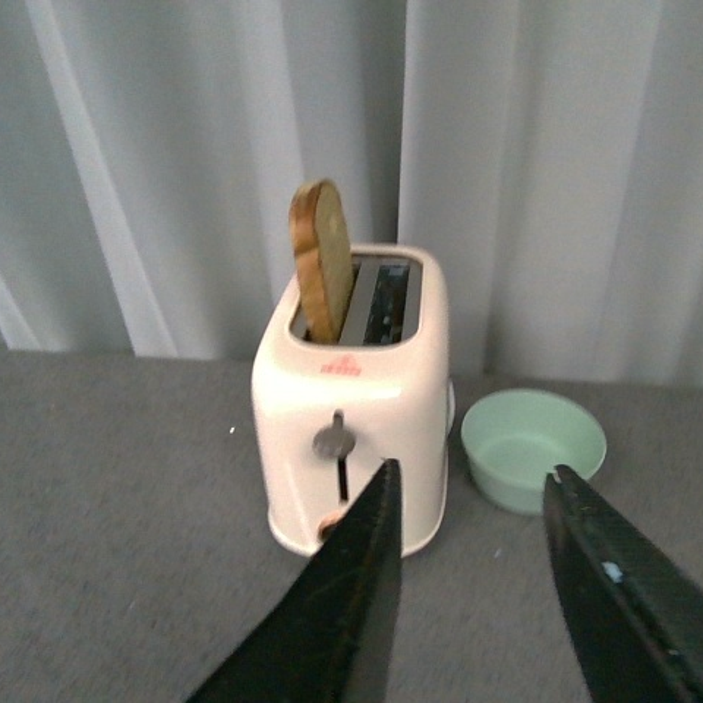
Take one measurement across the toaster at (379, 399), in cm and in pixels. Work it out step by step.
Real span ≈ 12.9 cm
Edge pixels: (252, 399), (453, 399)
Span in the image = 453 - 252 = 201 px
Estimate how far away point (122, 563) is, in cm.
42.6
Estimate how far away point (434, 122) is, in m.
0.480
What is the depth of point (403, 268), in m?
0.493
